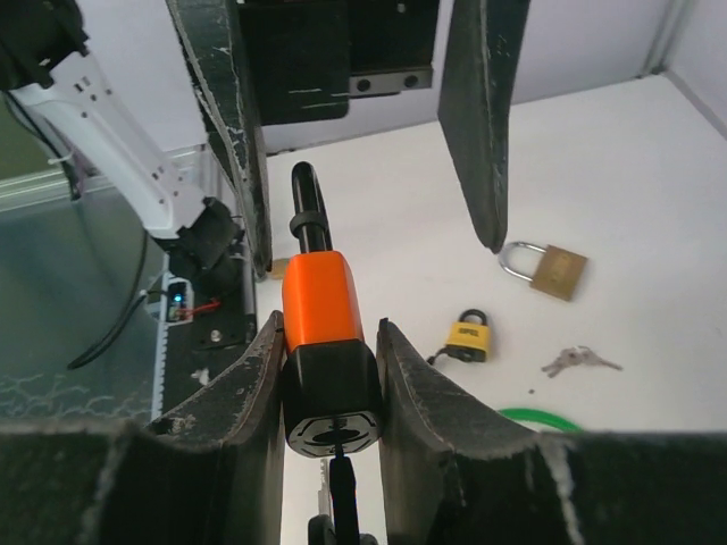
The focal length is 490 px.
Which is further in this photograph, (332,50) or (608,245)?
(608,245)

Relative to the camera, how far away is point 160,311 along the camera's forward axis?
0.650 m

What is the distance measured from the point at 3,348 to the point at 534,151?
813 millimetres

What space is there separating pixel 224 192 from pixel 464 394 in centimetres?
73.9

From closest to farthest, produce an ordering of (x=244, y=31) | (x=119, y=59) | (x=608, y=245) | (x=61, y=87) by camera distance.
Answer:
(x=244, y=31) → (x=61, y=87) → (x=608, y=245) → (x=119, y=59)

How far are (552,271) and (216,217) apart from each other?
41.3cm

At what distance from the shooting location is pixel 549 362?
22.06 inches

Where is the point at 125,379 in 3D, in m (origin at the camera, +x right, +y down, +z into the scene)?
(-0.298, 0.134, 0.598)

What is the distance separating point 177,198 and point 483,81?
1.448 ft

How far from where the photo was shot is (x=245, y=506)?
0.199 ft

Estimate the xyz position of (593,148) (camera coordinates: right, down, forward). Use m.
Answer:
(0.344, -0.187, 0.746)

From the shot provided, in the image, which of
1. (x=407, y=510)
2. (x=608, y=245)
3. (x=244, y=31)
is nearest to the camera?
(x=407, y=510)

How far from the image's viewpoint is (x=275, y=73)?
18.9cm

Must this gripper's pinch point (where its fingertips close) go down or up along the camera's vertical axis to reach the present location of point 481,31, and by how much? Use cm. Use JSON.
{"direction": "up", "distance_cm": 9.0}

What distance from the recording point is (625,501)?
3.2 cm

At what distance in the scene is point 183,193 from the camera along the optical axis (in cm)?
53.1

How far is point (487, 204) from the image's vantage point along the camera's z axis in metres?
0.162

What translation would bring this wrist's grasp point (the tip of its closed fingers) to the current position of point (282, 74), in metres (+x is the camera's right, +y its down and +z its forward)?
(-0.024, -0.095, 0.041)

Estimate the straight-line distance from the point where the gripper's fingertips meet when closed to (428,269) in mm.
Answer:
509

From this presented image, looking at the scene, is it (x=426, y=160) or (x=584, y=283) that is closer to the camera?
(x=584, y=283)

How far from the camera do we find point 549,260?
620 mm

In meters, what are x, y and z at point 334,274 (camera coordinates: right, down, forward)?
(-0.007, 0.000, 0.115)

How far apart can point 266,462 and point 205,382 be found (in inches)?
21.41

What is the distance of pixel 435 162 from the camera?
76.3 centimetres

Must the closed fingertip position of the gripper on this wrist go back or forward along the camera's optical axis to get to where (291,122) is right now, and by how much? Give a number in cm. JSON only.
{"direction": "forward", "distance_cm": 5.8}

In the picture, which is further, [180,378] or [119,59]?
[119,59]

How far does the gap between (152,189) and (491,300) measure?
413 millimetres
